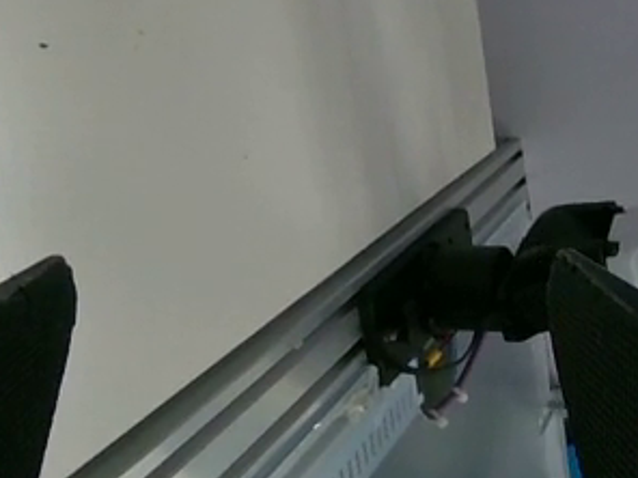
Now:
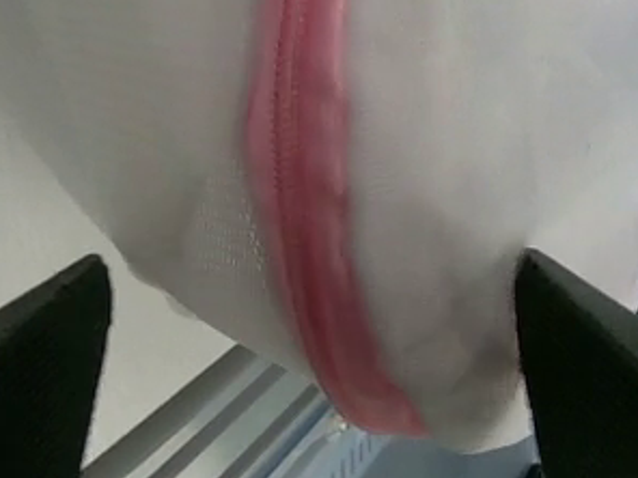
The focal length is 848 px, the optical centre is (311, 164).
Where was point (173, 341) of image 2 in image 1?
[213, 316]
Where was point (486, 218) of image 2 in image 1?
moved
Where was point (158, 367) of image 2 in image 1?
[203, 336]
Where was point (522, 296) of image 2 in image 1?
on the gripper
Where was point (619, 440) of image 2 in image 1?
on the gripper
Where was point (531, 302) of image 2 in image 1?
on the gripper
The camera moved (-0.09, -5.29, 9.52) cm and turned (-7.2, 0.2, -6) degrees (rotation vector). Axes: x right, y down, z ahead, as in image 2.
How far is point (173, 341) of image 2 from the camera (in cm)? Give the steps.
Same point in image 1: (213, 316)
Lens distortion: small
With the camera's turn undone = (213, 316) rotated by (7.2, -0.2, 6) degrees = (202, 197)
Disparity in y = 197 - 341 = -144 px
Pixels from centre = 197 - 164 = 33 px
Depth = (focal length * move down - pixels from centre * move ahead) / disparity = (848 * (-5.29) - 33 * 9.52) / (-144) = (-4485.92 - 314.16) / (-144) = -4800.08 / (-144) = 33.3 cm
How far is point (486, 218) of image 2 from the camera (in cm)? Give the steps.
Same point in image 1: it moved, so can't triangulate
Depth by eye ~ 14.3 cm
